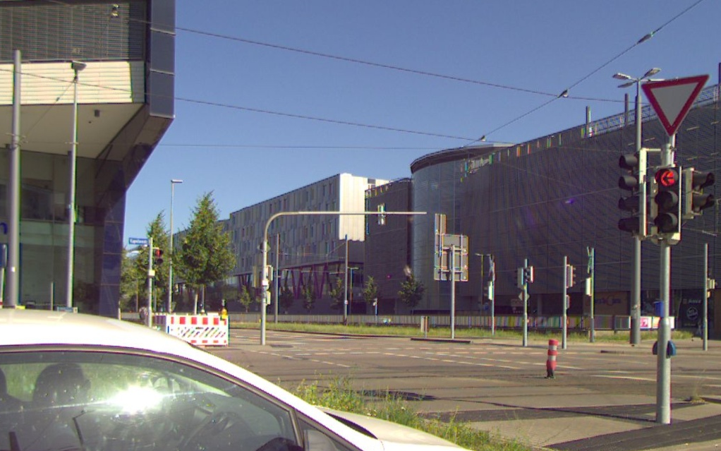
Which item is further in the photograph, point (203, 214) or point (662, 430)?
point (203, 214)

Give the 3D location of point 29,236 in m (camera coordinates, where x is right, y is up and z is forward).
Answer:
(-15.74, -0.50, 32.46)

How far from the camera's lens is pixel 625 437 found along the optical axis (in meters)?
7.57

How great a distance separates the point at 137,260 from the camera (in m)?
43.7

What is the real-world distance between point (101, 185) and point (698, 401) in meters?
26.8

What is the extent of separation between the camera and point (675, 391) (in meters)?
11.5

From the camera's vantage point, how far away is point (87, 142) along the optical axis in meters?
31.6

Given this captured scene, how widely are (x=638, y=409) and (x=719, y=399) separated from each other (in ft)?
6.44

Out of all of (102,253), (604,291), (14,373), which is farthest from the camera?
(604,291)

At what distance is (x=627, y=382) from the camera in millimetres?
13155

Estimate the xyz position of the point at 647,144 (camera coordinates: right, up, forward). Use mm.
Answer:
(3748, 987, 9465)

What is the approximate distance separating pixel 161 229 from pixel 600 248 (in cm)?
5328

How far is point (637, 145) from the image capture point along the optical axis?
31.3 feet

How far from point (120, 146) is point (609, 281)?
60.8 meters

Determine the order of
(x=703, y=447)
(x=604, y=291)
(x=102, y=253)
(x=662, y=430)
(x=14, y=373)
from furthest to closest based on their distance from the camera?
(x=604, y=291) → (x=102, y=253) → (x=662, y=430) → (x=703, y=447) → (x=14, y=373)

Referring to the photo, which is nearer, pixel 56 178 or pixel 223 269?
pixel 56 178

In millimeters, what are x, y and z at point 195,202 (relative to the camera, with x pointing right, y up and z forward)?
(-8668, 1064, 36325)

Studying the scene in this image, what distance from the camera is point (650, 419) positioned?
8.75m

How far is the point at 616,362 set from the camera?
19.0m

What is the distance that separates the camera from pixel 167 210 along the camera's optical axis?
40.3 meters

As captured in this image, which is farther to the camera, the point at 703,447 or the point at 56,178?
the point at 56,178

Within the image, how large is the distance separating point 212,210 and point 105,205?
6819mm

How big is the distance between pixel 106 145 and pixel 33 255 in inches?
343
